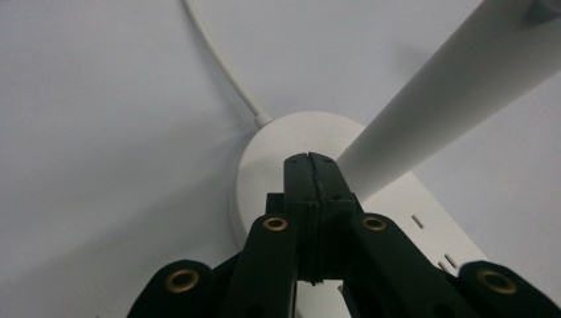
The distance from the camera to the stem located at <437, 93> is 7.3 centimetres.
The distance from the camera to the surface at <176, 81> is 18.5 centimetres.
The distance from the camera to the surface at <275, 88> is 20.6 centimetres.
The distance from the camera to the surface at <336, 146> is 15.6 centimetres.
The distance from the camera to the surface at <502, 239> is 20.0 centimetres.
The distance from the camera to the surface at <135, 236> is 13.8 centimetres.
